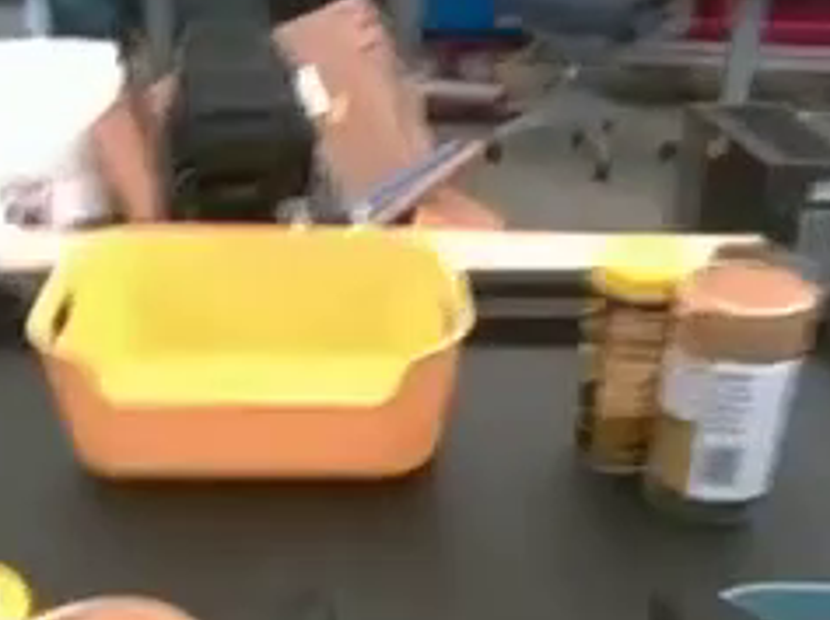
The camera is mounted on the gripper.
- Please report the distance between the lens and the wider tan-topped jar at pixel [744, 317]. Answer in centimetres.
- Approximately 48.4 centimetres.
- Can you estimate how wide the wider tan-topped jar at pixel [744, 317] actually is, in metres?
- Approximately 0.057 metres.
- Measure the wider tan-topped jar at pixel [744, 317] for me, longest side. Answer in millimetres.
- Approximately 118 millimetres.
